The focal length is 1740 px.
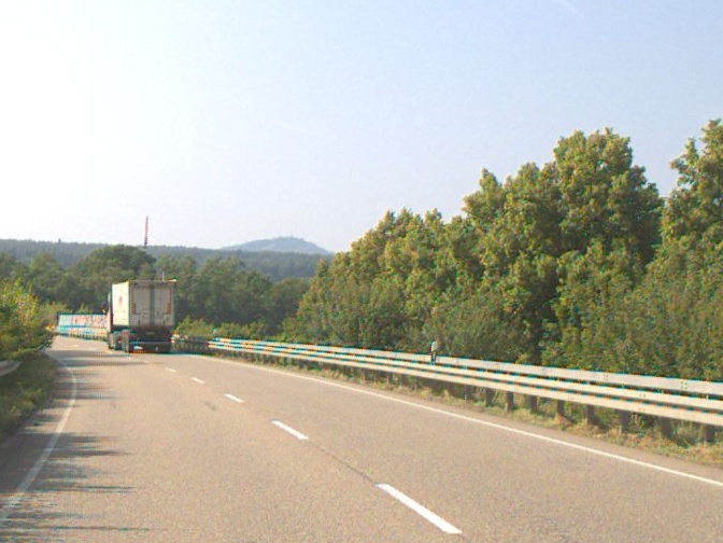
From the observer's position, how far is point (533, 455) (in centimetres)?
2151

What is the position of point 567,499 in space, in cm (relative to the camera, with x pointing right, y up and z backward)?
(184, -195, -1586)

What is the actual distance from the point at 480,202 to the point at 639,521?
6456cm

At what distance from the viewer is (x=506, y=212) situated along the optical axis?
65008 mm

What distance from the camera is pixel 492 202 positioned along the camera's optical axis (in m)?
78.0

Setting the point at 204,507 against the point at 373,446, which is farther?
the point at 373,446

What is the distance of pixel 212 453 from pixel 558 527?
27.5 feet

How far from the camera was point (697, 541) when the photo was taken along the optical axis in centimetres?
1292

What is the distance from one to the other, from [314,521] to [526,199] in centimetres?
4947

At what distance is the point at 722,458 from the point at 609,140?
42.8m

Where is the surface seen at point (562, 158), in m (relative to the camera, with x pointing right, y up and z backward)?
(7.26, 3.90, -64.41)

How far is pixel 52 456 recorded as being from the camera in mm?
21066

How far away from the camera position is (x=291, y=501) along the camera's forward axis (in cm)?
1556

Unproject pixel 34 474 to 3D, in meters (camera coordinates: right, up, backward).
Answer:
(-3.51, -2.08, -18.42)

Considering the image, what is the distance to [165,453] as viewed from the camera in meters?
21.3

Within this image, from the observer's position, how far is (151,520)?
1401 centimetres

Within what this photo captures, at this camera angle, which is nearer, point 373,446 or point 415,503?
point 415,503

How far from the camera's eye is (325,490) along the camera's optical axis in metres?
16.5

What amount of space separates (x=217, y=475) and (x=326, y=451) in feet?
12.0

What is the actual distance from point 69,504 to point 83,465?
4317 mm
